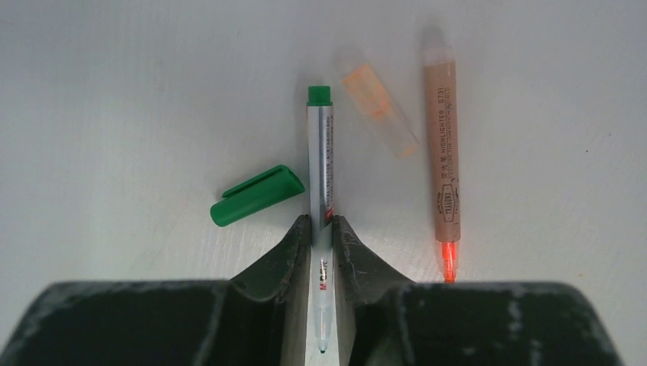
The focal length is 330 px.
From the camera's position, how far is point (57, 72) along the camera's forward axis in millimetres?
136

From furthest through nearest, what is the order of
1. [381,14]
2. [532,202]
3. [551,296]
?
[532,202]
[381,14]
[551,296]

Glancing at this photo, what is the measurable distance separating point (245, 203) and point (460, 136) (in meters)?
0.097

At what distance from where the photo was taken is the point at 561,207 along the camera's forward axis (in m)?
0.147

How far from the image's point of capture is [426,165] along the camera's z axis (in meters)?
0.143

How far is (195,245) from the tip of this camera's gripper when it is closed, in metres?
0.062

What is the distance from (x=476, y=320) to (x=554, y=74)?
0.139 metres

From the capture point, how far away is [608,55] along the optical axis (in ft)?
0.422

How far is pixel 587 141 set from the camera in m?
0.138

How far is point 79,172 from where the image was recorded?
0.485ft

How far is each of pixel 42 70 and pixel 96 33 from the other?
0.029 metres

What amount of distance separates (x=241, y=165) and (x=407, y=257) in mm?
88

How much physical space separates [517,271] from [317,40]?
0.141 m

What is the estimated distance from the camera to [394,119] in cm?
13.7

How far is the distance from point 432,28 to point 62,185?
0.578 feet

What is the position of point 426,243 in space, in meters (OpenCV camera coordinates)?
(0.047, 0.028, 0.154)

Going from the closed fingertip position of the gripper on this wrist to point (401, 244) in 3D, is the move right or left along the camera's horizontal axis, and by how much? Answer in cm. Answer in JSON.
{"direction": "right", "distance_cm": 3.8}

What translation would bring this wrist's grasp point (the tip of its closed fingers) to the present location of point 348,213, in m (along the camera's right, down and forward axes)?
(0.012, -0.005, 0.001)

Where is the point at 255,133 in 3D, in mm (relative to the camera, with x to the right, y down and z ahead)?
(-30, -22, 141)

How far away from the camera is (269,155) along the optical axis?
0.470ft

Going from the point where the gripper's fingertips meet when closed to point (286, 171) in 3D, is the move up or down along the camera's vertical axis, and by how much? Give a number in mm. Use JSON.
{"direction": "up", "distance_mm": 23}

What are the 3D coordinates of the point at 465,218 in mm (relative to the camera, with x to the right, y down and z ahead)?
(64, 16, 150)

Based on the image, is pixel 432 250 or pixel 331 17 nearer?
pixel 331 17

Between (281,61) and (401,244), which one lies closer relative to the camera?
(281,61)

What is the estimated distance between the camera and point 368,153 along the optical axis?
142 mm

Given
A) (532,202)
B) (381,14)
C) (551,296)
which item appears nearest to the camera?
(551,296)
